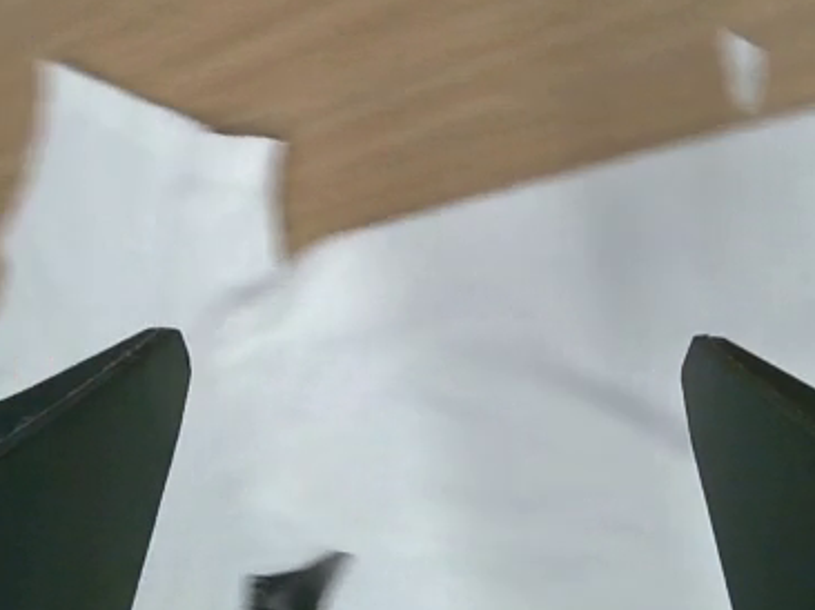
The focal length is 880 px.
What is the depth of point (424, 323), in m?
0.37
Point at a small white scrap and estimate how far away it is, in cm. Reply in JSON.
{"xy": [744, 61], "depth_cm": 31.4}
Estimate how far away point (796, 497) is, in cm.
10.3
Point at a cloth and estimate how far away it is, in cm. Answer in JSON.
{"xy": [437, 399], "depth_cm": 36.6}
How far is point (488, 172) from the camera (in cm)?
36.1
